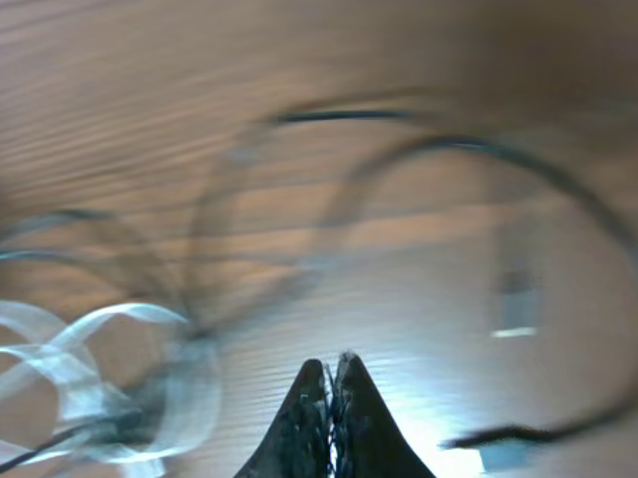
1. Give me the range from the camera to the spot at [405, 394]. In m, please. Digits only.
0.243
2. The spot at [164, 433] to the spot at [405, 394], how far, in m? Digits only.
0.152
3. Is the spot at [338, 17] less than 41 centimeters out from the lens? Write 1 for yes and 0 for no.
1
